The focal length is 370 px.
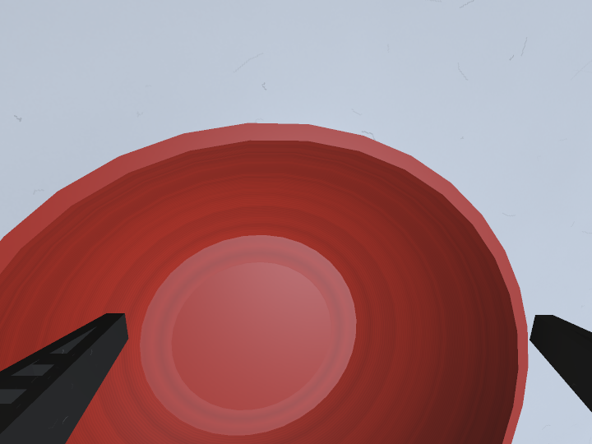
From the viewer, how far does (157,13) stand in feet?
0.315

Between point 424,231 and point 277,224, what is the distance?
0.040m

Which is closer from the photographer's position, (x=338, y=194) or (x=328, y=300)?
(x=338, y=194)

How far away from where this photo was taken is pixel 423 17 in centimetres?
11.3

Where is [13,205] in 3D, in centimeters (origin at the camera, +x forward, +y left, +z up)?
(9.7, 7.4, 0.4)

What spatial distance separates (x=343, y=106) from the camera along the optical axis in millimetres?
113

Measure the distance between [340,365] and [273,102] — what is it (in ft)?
0.290

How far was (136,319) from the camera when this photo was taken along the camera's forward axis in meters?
0.104

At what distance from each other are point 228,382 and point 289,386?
0.066 ft

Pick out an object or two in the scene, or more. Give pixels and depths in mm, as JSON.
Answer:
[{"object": "bowl", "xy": [275, 294], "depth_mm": 115}]

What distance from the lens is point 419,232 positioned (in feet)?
0.311

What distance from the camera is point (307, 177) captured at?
0.088m

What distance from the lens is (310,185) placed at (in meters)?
0.092

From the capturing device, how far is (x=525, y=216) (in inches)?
5.41

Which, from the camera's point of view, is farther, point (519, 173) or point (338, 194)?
point (519, 173)

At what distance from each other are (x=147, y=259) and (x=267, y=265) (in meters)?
0.034

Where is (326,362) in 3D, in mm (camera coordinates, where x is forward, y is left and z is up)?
(124, -10, -47)

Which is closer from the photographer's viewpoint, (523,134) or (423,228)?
(423,228)
